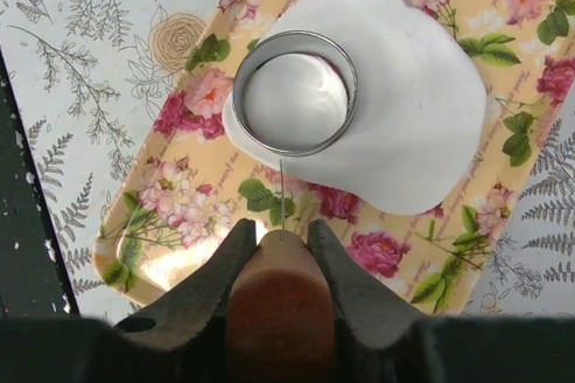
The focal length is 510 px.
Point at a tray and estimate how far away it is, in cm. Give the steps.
Position in the image: (521, 16)
Edges: (190, 59), (507, 217)
Size in pixels = √((507 - 190)² + (217 - 59)²) = 354 px
Real size ≈ 21.6 cm
Depth = focal length × real size / size in pixels = 510 × 21.6 / 354 = 31.1 cm
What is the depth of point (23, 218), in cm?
31.9
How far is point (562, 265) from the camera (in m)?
0.313
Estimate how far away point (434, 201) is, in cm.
30.7
